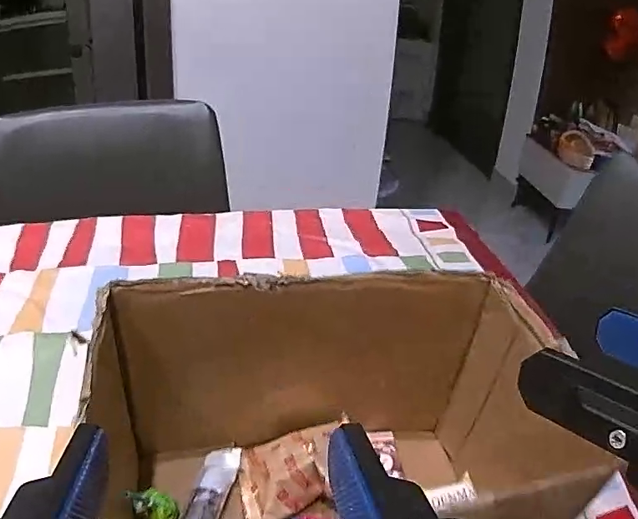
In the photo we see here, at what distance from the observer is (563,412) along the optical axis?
0.13 metres

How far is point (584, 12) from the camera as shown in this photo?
82.21 inches

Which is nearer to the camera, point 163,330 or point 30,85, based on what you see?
point 163,330

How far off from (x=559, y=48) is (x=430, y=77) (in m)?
1.35

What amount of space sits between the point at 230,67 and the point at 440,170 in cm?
189.9

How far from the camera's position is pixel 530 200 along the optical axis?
258.6 cm

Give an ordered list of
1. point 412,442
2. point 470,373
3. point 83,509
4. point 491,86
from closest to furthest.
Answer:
point 83,509 < point 470,373 < point 412,442 < point 491,86

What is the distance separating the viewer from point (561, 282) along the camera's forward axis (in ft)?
2.73

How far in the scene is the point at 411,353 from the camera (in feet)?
1.06

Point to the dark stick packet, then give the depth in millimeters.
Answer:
[213,489], 290 millimeters

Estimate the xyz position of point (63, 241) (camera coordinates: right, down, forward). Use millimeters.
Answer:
(-300, -25, 557)

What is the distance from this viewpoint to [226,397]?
31.2 centimetres

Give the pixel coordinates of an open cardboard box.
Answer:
(292, 355)

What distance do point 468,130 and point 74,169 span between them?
2.91 meters

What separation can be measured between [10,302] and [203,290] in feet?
1.02

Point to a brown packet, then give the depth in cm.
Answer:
(284,476), 29.6 cm

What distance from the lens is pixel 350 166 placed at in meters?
1.51

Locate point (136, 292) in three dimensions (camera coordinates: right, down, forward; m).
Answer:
(-0.096, 0.017, 0.258)

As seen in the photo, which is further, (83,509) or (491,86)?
(491,86)

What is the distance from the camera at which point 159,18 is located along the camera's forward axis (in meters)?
1.16
